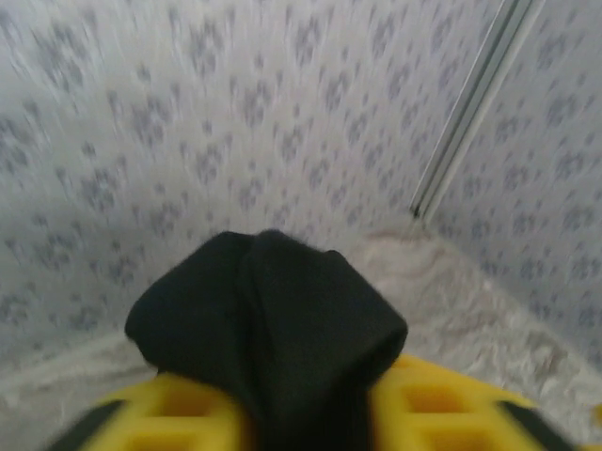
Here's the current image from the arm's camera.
> Depth reading at the surface at (20,353), in mm? Tell me briefly.
It's roughly 444 mm from the lens.
> Less than 700 mm from the camera: is that where the surface at (97,360) is? Reply YES or NO.
YES
> Depth of the surface at (88,101) from the viewer, in mm? Tell me briefly.
310 mm or so.
